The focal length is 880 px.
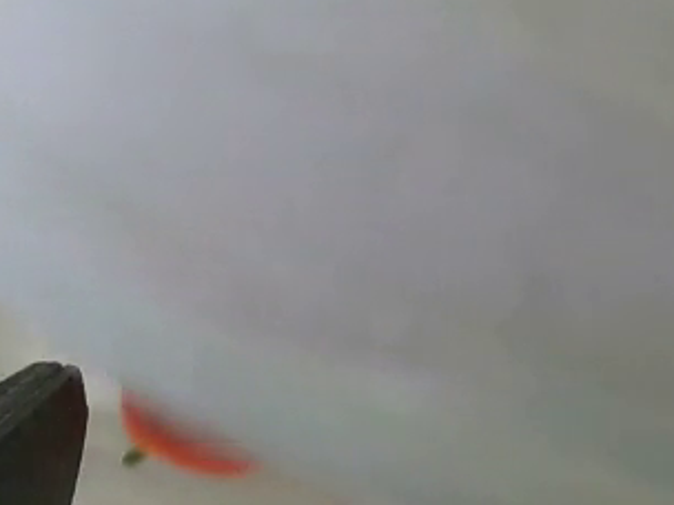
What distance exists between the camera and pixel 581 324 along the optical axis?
0.186 metres

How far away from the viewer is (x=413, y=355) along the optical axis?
19.2 centimetres

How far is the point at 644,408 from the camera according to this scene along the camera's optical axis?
0.607ft

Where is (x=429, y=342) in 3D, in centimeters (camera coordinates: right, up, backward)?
(2.0, -2.0, -19.1)

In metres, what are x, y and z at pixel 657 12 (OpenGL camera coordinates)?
(0.068, 0.051, -0.189)

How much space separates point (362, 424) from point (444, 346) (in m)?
0.025

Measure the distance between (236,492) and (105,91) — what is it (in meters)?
0.101

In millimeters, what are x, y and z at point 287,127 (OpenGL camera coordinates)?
(-11, 28, -192)

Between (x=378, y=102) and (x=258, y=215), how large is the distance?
1.42 inches

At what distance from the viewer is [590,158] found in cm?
18.7

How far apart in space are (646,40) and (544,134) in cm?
2.9

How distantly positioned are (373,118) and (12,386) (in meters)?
0.099

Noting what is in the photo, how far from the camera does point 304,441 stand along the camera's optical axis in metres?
0.196

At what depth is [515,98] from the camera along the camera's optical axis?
190mm

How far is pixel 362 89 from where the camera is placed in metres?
0.192

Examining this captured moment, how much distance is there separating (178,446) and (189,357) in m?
0.023

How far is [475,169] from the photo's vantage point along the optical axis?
189 millimetres

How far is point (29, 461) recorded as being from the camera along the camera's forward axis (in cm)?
12.0
